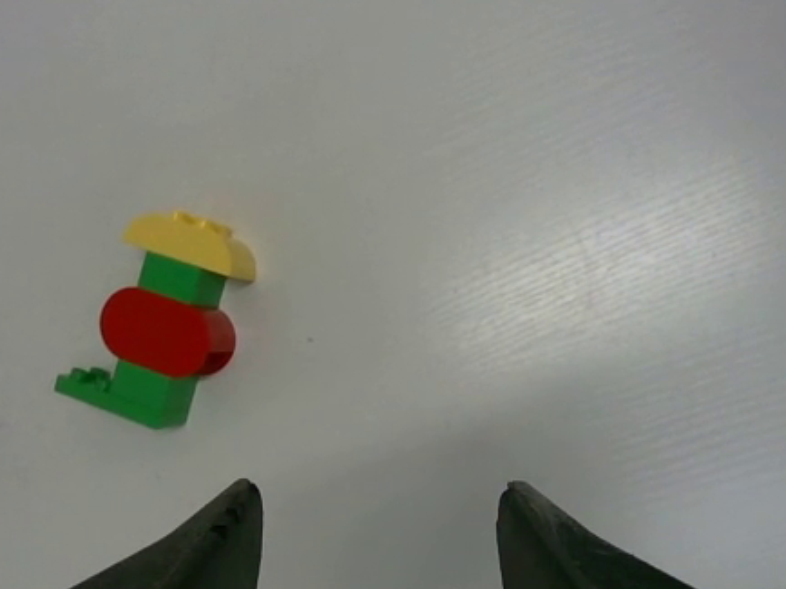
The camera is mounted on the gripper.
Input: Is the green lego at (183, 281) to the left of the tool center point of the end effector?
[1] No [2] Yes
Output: 2
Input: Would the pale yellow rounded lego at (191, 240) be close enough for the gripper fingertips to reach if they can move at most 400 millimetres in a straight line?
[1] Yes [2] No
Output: 1
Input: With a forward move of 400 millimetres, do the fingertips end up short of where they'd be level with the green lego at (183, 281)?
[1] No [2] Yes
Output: 1
